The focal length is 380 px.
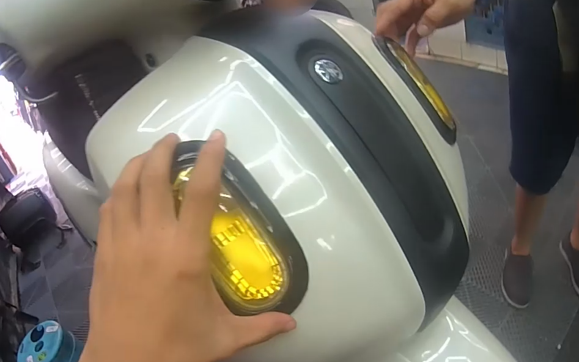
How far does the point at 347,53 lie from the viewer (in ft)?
1.068

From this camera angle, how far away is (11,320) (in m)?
1.191

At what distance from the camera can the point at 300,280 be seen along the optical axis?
275 millimetres

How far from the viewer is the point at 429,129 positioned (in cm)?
37.3

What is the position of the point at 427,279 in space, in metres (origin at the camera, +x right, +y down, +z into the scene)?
(0.123, 0.083, 0.309)

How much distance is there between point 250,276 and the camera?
259 millimetres

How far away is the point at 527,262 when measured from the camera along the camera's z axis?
1026 millimetres

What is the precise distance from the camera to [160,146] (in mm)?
251

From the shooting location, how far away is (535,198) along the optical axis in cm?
87.4

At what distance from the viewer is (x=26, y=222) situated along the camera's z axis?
1.810 meters

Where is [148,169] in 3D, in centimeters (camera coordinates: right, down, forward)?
(-9.2, -1.0, 23.6)

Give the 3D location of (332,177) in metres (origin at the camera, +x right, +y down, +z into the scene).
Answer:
(0.032, -0.003, 0.285)
